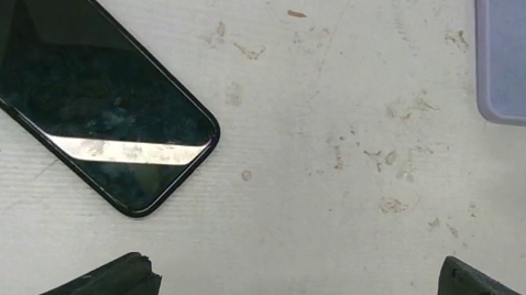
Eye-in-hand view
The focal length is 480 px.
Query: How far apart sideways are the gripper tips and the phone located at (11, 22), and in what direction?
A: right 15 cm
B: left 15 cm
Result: B: left 15 cm
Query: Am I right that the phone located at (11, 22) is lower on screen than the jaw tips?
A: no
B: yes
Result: A: no
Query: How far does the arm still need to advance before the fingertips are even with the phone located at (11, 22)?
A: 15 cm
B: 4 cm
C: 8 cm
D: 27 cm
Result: A: 15 cm
